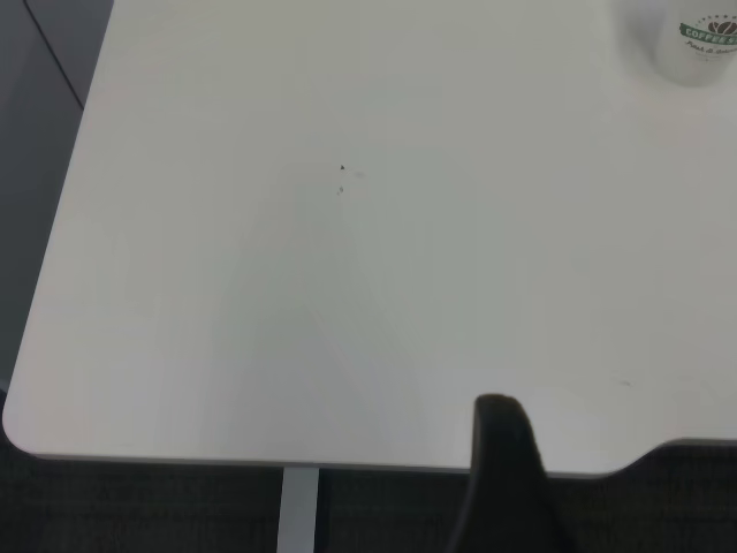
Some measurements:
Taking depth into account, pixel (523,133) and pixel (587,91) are 7.0 centimeters apart.
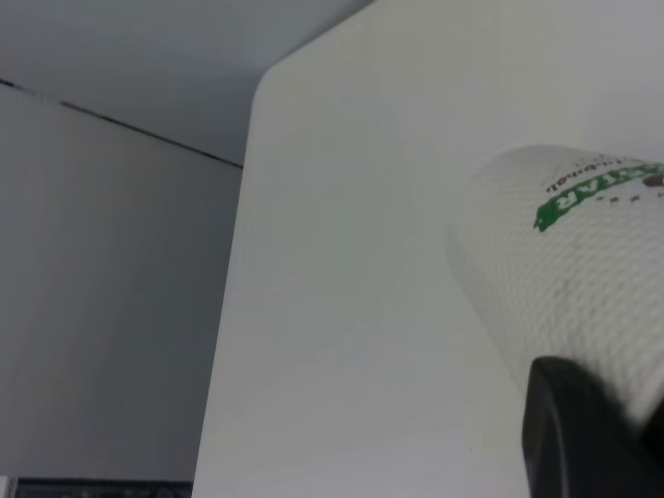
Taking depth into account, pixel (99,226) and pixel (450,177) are 49.8 centimeters apart.
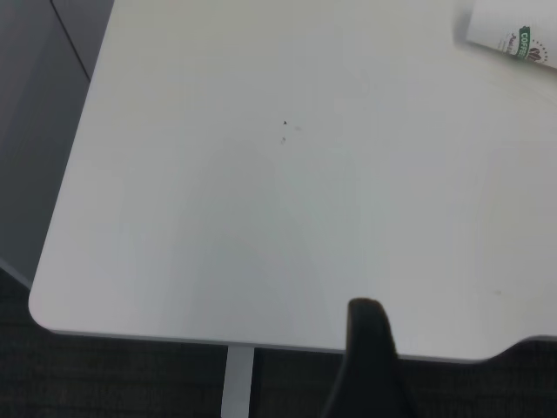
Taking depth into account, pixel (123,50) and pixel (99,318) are 31.0 centimeters apart.
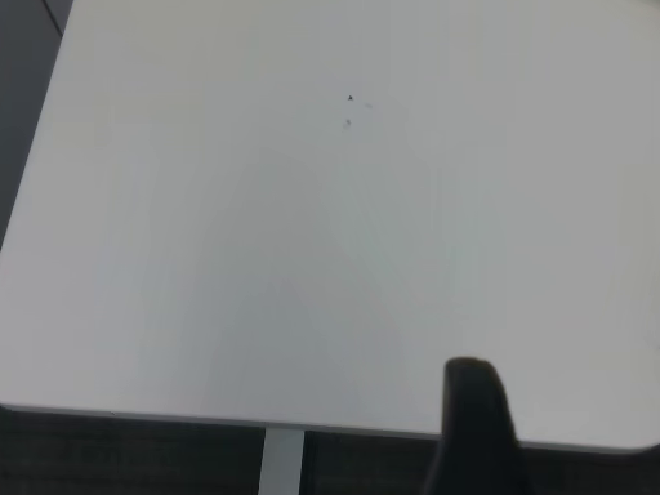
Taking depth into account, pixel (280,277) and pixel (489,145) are 17.2 centimeters apart.
